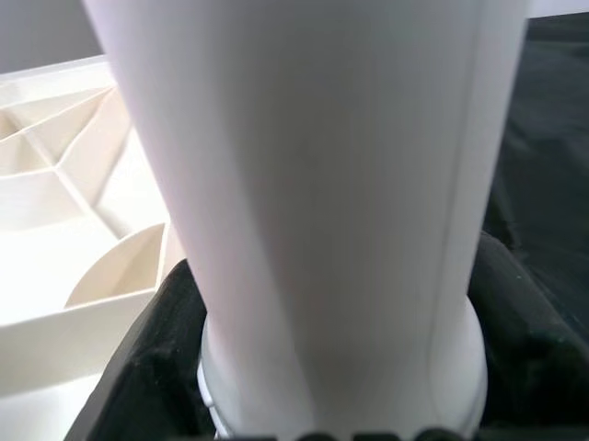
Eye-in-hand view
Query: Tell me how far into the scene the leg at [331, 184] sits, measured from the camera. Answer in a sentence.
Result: In camera coordinates, the leg at [331, 184] has a depth of 2.0 inches.
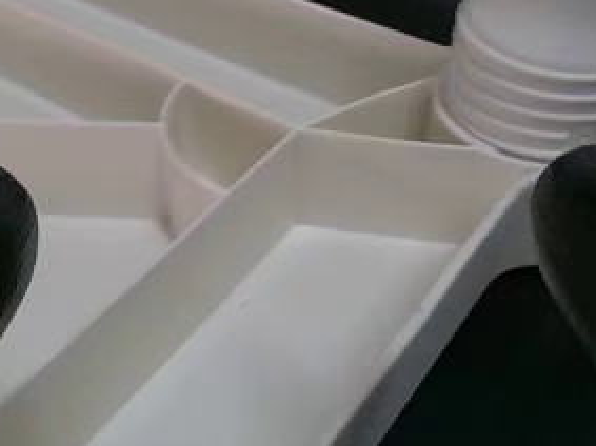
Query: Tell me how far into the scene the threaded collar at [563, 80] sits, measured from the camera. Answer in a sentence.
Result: In camera coordinates, the threaded collar at [563, 80] has a depth of 7.6 inches.
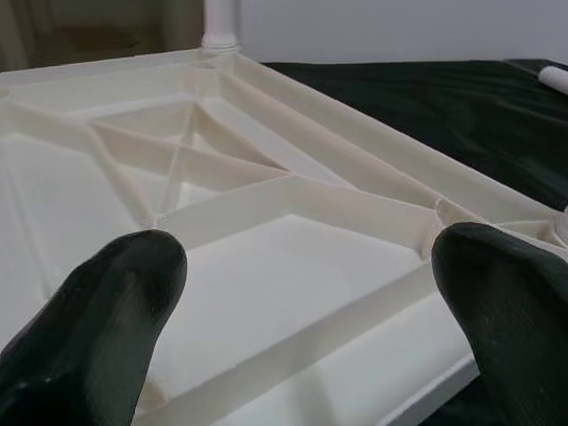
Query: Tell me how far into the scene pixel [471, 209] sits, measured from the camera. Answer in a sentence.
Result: In camera coordinates, pixel [471, 209] has a depth of 10.8 inches.
